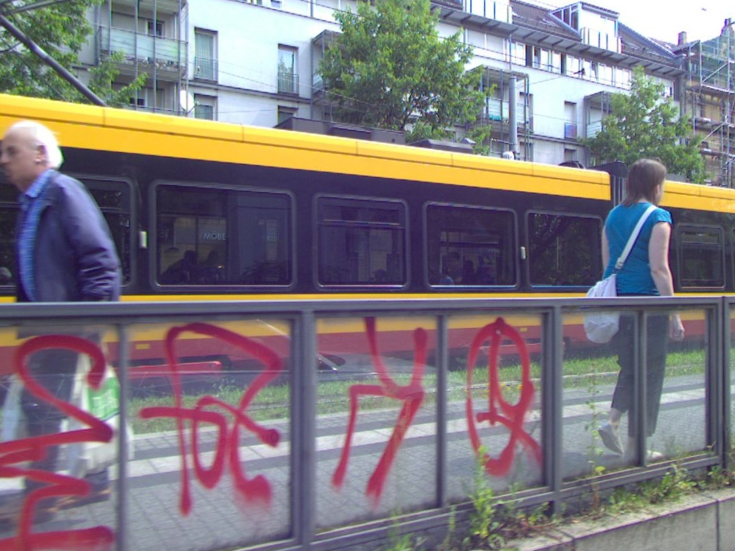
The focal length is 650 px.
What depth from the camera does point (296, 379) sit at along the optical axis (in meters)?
8.75

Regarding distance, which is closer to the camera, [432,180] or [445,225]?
[432,180]

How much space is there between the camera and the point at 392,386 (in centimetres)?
844

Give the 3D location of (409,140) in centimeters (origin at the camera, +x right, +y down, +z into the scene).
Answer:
(64, -200, 1001)

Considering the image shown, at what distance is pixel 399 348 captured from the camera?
2.39m

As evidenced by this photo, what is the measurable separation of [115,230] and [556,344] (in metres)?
2.00

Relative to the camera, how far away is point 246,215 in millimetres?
10727

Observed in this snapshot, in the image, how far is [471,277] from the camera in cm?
1007

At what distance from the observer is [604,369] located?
152 inches

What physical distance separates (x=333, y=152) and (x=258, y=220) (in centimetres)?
240

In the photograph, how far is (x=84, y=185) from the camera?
2.77 m

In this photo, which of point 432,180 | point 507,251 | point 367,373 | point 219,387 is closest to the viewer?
point 219,387

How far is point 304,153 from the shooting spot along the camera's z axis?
28.2ft

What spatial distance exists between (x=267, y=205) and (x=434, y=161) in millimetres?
2906

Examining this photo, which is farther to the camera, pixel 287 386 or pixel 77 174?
pixel 287 386

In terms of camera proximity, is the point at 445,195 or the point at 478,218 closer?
the point at 445,195

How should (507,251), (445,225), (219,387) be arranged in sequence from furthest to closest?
1. (507,251)
2. (445,225)
3. (219,387)

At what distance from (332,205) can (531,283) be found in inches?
149

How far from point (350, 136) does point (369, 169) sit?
1.67 ft

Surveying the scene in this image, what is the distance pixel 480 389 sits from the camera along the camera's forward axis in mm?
7859

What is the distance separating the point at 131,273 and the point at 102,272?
4.9 inches

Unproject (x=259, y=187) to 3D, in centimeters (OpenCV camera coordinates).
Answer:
(-137, -107, 820)

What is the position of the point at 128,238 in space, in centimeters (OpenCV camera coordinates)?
(-102, -15, 274)
